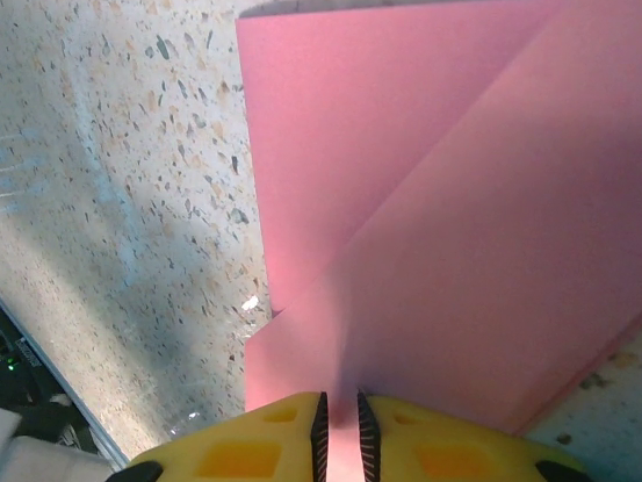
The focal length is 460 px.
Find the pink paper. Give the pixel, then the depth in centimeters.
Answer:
[490,218], 5.8 centimeters

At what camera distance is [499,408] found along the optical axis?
6.7 cm

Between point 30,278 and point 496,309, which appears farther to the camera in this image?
point 30,278

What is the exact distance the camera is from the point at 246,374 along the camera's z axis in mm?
123

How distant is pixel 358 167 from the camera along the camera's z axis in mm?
71

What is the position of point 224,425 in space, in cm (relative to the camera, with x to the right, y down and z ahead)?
(-1.6, 3.0, 7.5)

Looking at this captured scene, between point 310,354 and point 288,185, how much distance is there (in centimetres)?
3.7

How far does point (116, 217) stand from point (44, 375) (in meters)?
0.307

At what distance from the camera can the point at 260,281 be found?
0.339 ft

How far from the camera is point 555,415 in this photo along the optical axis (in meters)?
0.062

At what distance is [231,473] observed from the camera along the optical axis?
7.0cm

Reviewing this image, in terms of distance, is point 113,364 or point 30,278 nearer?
point 113,364

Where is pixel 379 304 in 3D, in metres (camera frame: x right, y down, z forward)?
(0.010, 0.011, 0.078)

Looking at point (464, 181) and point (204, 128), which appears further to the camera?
point (204, 128)

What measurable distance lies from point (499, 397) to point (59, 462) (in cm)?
10.2

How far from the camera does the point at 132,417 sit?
9.43 inches

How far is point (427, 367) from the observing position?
2.94 inches
